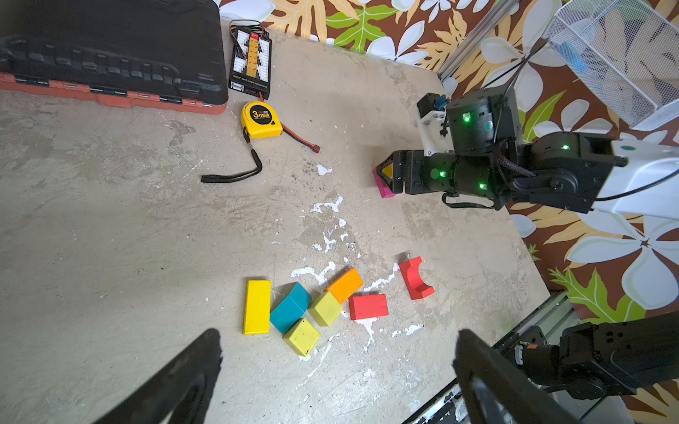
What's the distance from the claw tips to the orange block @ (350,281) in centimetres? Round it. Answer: 27
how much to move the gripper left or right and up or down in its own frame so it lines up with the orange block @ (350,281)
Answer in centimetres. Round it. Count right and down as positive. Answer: 2, 16
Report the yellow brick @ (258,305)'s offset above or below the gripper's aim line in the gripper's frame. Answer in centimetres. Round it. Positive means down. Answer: 14
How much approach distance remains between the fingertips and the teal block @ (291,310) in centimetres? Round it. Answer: 15
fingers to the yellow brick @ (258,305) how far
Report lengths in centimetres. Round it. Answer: 23
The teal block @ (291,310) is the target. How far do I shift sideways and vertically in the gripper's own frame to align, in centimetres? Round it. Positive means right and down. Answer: -6, 15
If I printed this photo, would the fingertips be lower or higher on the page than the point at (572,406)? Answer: higher
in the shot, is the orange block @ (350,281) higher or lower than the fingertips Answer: higher
